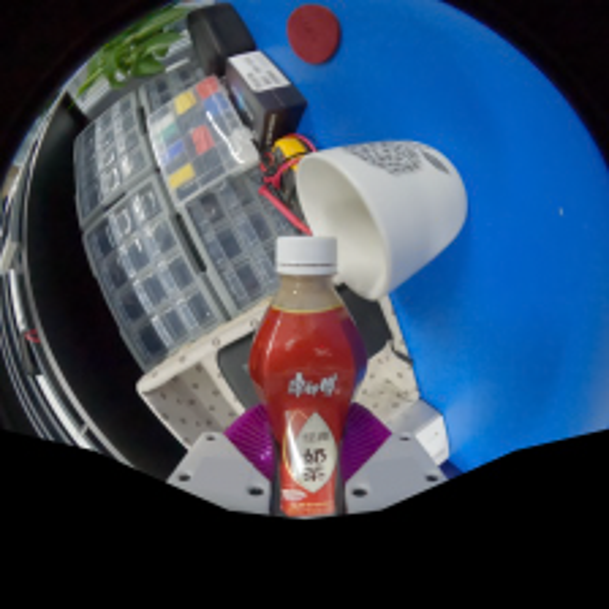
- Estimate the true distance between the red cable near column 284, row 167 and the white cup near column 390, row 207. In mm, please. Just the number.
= 197
